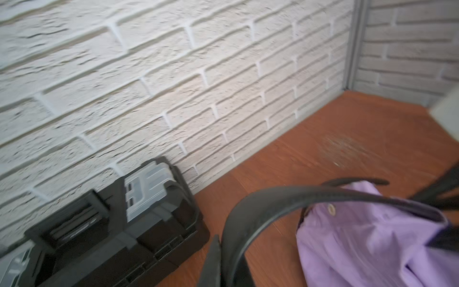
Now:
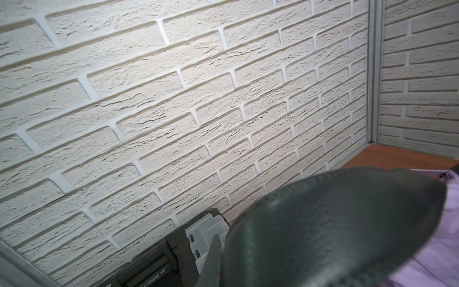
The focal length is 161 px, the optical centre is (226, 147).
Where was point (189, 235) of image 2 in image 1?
[127, 184]
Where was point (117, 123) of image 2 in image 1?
out of view
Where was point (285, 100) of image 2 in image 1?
[249, 25]
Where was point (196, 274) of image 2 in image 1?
[124, 223]
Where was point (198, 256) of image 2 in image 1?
[131, 204]
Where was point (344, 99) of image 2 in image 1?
[324, 33]
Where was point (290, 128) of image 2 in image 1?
[256, 64]
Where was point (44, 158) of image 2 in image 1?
out of view
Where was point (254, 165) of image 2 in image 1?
[210, 109]
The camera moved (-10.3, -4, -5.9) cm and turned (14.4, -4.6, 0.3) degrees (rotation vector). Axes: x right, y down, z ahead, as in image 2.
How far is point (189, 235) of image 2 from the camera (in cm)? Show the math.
Match in image 1: (127, 184)
Lens distortion: small, but non-square pixels can throw off triangulation
Depth ≈ 41.9 cm
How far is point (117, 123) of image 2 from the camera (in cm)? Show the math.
Match in image 1: out of view, so can't triangulate
Depth ≈ 36.6 cm
